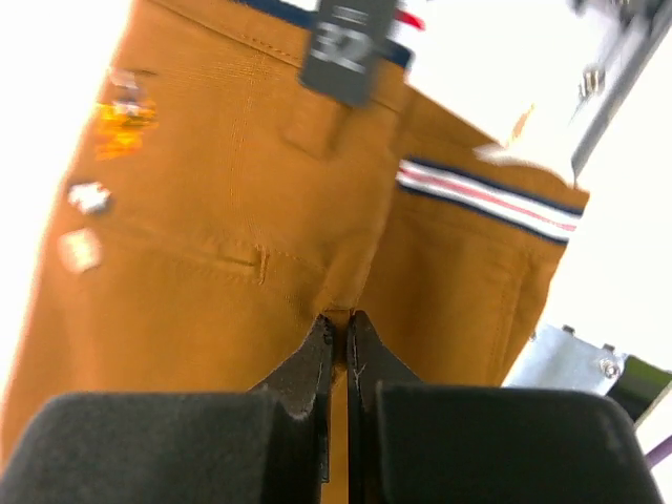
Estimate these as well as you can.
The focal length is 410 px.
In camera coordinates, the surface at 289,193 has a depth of 20 centimeters.
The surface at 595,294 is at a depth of 25 centimeters.
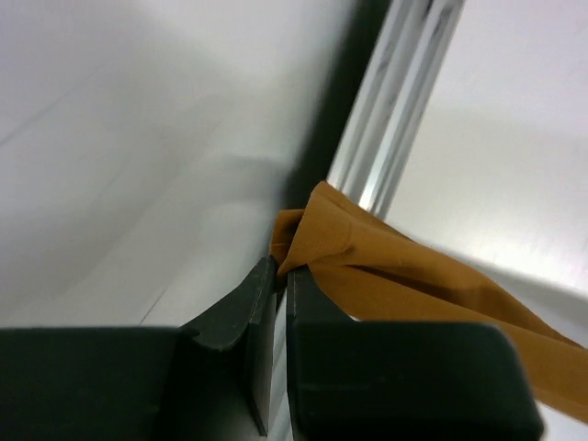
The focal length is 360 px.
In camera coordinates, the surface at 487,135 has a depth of 31 centimeters.
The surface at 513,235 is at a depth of 31 centimeters.
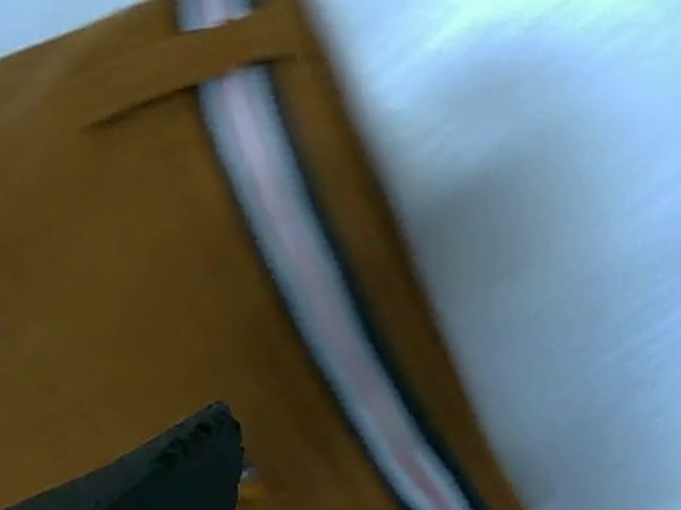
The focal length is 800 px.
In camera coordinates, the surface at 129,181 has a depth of 19 centimeters.
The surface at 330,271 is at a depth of 18 centimeters.
